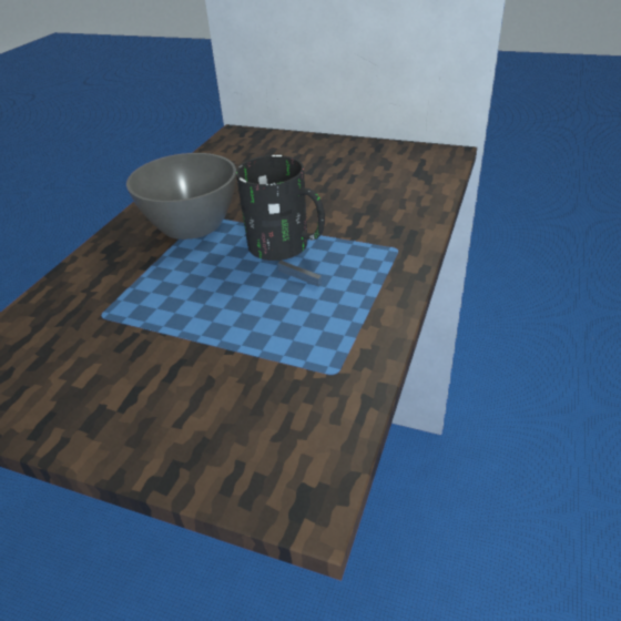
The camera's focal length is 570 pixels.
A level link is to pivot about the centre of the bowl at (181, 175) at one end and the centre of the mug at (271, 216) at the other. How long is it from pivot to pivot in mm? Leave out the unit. 163
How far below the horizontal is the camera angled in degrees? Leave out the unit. 39
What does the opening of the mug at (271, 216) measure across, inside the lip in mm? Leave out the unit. 89
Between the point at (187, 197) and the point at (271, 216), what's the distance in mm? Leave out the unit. 242
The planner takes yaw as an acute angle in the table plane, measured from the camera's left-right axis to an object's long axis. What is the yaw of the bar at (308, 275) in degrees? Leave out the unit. 37
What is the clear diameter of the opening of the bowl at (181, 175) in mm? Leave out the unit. 160
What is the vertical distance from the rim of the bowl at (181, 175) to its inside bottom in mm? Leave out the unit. 79
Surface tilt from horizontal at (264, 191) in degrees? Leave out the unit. 89
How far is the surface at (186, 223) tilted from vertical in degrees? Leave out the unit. 24
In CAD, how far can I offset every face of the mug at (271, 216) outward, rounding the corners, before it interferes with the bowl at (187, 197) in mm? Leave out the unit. 32
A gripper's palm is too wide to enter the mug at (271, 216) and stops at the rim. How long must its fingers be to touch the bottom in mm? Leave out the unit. 116
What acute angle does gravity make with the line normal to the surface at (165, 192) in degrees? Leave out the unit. 64
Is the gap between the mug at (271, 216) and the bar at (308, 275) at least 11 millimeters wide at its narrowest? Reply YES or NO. YES
